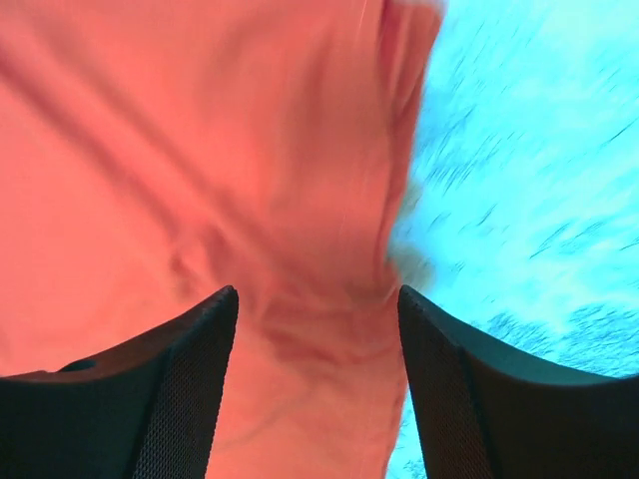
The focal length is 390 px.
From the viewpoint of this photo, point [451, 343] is 9.0 centimetres away.
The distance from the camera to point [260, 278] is 20.5 centimetres.
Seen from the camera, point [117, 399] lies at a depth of 6.3 centimetres.
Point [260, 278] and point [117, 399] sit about 14.2 centimetres from each other.
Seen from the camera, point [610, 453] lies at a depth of 4.5 centimetres.
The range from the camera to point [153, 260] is 21.8 centimetres.
